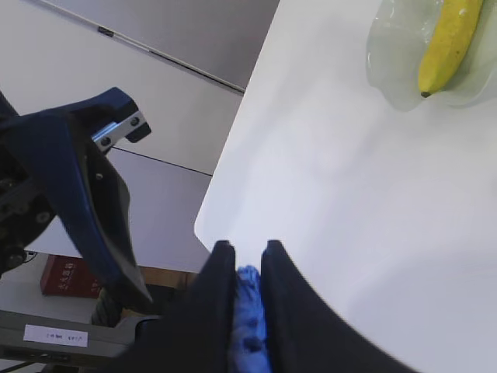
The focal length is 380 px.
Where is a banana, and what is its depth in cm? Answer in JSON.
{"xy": [446, 40], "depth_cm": 43.4}
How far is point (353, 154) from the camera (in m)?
0.55
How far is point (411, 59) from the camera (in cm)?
48.7
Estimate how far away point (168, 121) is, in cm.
141.4
